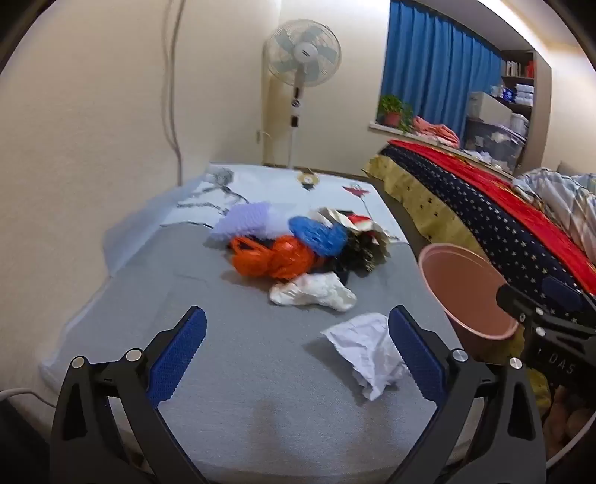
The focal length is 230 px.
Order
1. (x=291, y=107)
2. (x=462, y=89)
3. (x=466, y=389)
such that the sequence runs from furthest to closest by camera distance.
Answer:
(x=462, y=89)
(x=291, y=107)
(x=466, y=389)

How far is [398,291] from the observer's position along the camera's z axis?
29.5 cm

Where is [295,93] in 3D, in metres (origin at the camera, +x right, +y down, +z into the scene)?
(-0.013, -0.899, 1.171)

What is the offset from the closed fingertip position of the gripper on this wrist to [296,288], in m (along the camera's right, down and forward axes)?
(-0.002, 0.018, 0.132)

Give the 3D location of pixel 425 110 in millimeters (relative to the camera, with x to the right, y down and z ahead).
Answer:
(1320, -1369, 1813)

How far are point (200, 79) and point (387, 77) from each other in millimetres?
2116

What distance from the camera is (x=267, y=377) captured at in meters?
0.18

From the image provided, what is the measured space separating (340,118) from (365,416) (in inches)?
65.62

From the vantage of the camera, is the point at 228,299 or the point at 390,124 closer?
the point at 228,299

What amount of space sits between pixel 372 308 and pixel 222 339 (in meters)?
0.18

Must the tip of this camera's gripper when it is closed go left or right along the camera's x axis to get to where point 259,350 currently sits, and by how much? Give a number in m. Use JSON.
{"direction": "left", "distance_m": 0.038}

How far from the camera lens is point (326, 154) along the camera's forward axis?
1.59 m

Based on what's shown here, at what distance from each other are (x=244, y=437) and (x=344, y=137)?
171.0 centimetres

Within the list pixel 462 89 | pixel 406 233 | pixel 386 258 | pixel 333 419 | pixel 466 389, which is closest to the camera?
pixel 466 389

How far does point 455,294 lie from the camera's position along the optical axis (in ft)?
1.47

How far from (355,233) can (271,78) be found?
4.932 ft

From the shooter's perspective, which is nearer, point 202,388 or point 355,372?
point 202,388

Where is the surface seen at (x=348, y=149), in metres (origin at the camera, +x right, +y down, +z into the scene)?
(0.372, -0.693, 1.572)

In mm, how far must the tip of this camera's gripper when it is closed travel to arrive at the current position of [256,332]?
120

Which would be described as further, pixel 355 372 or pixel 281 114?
pixel 281 114

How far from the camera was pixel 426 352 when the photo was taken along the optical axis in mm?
69

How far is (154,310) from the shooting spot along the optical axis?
0.22 m

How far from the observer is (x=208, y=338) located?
0.686 feet

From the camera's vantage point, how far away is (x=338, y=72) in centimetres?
123.5

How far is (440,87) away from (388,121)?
0.96 metres

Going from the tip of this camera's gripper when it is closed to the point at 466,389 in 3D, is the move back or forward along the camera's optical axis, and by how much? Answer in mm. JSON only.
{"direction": "back", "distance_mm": 85}

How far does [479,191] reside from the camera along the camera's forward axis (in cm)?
46.0
